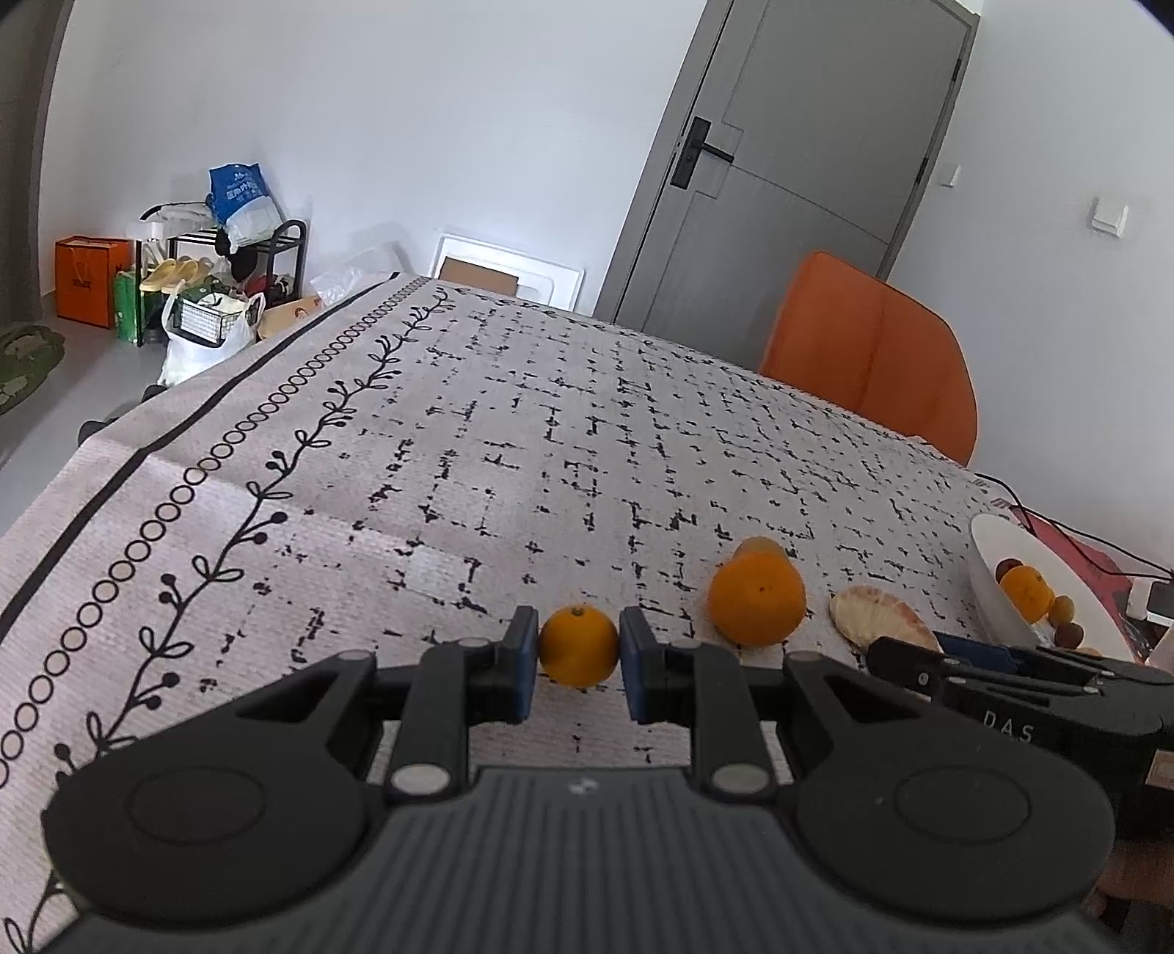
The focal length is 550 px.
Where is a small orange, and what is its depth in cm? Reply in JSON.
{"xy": [579, 646], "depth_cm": 13.1}
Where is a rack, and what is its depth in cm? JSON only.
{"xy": [224, 323], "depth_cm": 121.7}
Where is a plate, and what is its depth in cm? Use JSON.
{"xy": [987, 588], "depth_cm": 25.7}
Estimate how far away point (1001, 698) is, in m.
0.127
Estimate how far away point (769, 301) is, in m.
1.630
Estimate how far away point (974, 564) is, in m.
0.279
